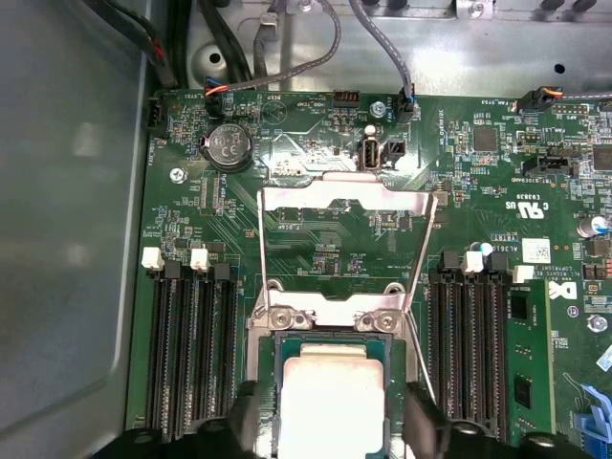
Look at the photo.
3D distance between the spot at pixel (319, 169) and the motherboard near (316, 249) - 3.8 cm
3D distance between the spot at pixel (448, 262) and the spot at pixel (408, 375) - 5.3 cm
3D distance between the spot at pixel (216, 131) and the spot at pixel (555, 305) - 17.6 cm
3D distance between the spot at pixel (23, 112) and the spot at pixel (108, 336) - 9.1 cm
